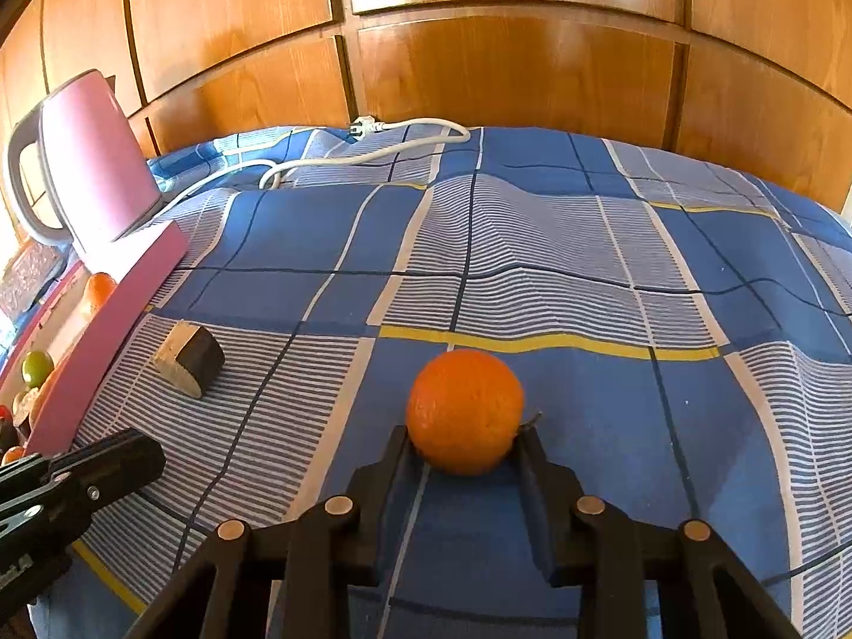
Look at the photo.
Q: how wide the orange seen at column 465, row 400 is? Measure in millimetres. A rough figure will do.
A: 34 mm
